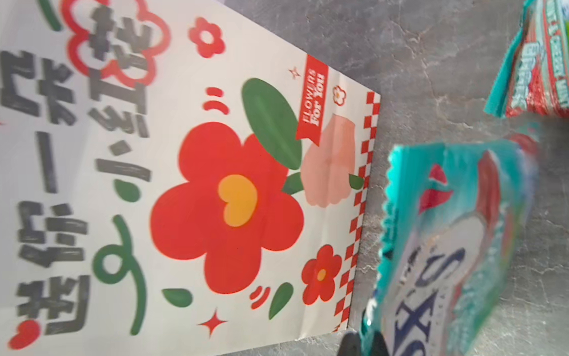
Query: I want to know how far the spot at pixel (305, 100) is from the camera. Use centimetres. Answer in JSON.
Result: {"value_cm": 26.3}
Query: Measure the straight-line distance from the spot at pixel (104, 165) to the spot at pixel (256, 62). Use centimetres. Answer in JSON.
Result: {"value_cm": 10.6}
Query: From the camera, how far is the spot at pixel (104, 165), in centimetres? Answer in JSON.
Result: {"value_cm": 19.8}
